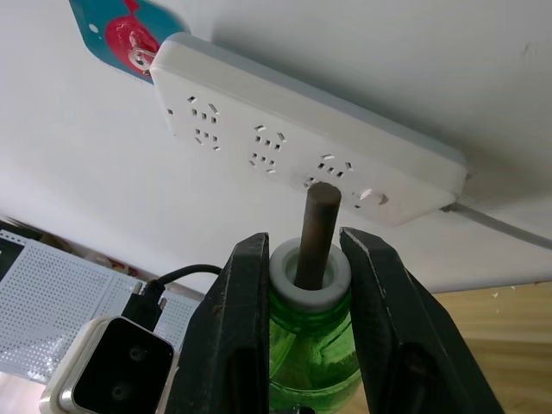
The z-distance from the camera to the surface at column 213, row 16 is 18 cm.
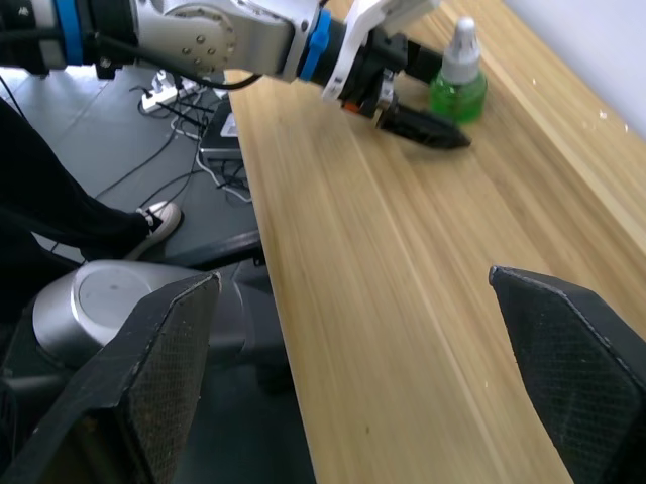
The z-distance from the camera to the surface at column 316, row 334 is 29 cm.
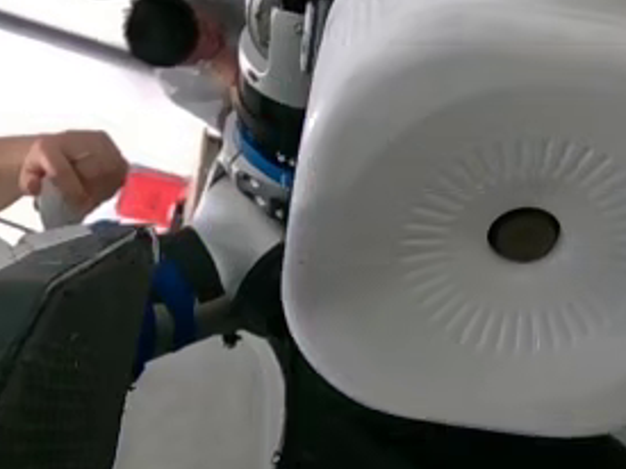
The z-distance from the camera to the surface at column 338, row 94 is 9 cm.
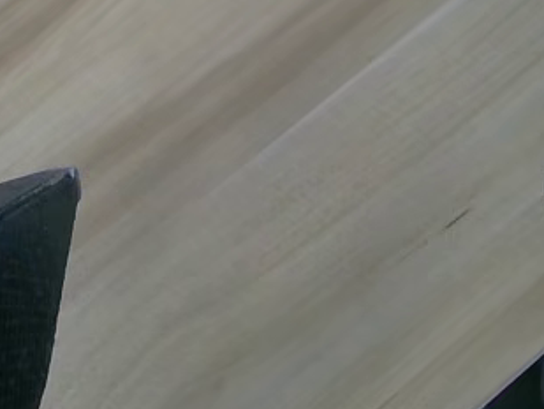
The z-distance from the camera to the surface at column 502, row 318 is 22 cm.
